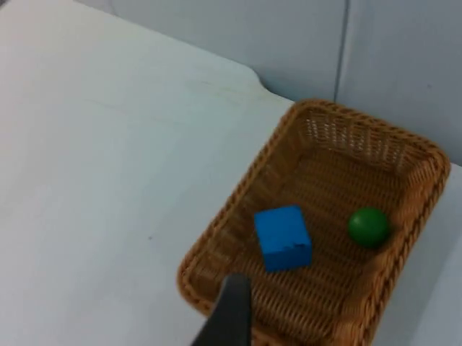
the on-screen vertical direction for getting the basket at x=333, y=160 to the green ball at x=368, y=223 is down
The direction the basket at x=333, y=160 must move sideways to be horizontally centred in the image is left.
To be in the horizontal centre of the wrist-camera image, the green ball at x=368, y=223 would need to be nudged to the left.
